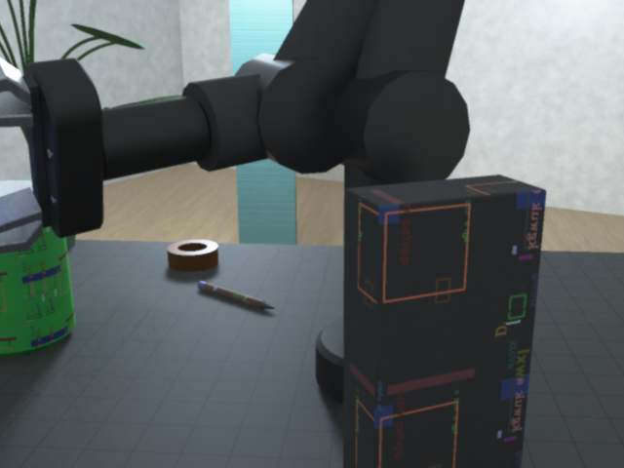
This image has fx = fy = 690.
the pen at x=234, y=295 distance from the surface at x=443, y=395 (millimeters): 326
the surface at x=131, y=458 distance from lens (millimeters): 422
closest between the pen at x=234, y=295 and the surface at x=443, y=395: surface at x=443, y=395
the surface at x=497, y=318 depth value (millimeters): 364
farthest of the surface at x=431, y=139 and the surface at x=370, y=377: surface at x=431, y=139
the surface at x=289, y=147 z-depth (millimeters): 442
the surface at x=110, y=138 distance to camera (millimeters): 396
